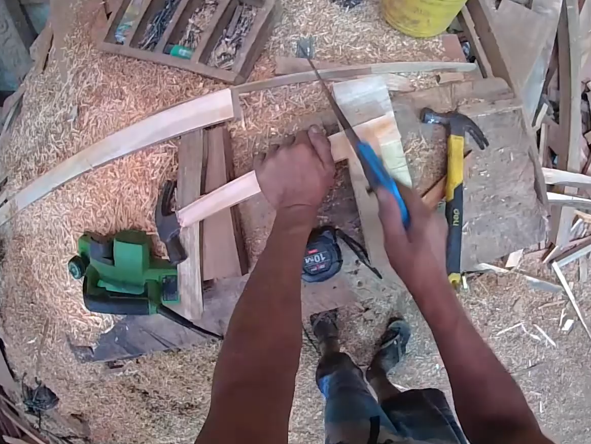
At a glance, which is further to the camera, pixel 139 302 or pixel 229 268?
pixel 229 268

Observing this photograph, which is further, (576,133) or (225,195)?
(576,133)

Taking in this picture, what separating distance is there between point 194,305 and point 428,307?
0.385m

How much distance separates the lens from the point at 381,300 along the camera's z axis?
1209mm

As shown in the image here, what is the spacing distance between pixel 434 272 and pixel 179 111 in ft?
1.392

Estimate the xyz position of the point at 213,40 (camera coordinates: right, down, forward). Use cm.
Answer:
(-17.1, -32.7, 48.9)

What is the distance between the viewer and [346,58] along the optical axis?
0.544 m

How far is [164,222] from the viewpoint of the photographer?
1.620ft

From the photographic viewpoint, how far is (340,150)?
0.477 metres

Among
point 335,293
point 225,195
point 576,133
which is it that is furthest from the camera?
point 576,133

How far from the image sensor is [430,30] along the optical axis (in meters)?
0.480

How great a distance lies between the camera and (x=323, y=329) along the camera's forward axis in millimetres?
1212

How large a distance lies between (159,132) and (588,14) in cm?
120.0

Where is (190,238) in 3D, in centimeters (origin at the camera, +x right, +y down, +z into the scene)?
(-18.1, 2.6, 51.0)

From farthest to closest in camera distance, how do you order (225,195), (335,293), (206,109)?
(335,293) > (225,195) > (206,109)

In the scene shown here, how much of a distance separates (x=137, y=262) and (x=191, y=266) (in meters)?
0.099

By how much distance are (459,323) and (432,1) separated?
0.508 metres

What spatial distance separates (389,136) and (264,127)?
22.7cm

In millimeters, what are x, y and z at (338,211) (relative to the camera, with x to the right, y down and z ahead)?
(75, -18, 539)

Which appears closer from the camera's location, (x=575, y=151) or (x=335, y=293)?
(x=335, y=293)

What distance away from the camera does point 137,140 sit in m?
0.451

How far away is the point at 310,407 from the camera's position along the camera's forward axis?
1.204m

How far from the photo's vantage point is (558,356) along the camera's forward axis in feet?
3.362
